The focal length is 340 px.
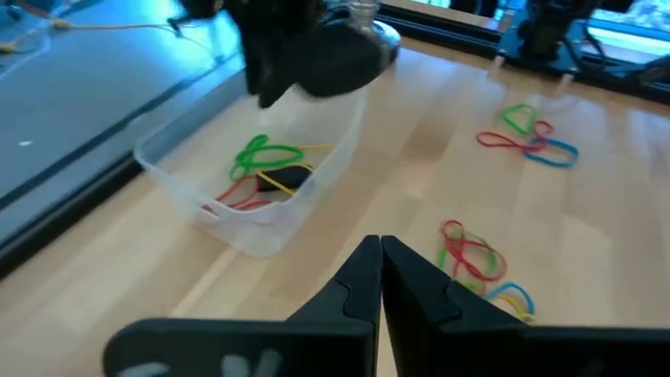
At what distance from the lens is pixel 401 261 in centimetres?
8.5

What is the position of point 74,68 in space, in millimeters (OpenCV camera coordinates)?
(-1646, -775, 2096)

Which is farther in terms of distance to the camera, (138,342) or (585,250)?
(585,250)

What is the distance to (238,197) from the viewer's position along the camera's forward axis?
355 millimetres

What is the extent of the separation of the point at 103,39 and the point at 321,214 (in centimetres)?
282.9

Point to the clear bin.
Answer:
(252, 194)

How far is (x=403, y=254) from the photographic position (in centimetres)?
8.9

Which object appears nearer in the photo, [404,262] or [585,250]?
[404,262]

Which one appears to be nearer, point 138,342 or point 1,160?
point 138,342

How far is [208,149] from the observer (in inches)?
15.83

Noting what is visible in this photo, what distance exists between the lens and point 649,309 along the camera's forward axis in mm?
293

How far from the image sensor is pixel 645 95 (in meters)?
0.513

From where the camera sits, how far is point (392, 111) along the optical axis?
46.9 cm

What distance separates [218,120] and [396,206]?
25.4cm

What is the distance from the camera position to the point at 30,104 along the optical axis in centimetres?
184.3

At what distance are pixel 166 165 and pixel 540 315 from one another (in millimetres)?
401

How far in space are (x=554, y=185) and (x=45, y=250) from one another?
1.725ft

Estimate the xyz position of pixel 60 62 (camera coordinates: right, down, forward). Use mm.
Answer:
(-1778, -833, 2146)
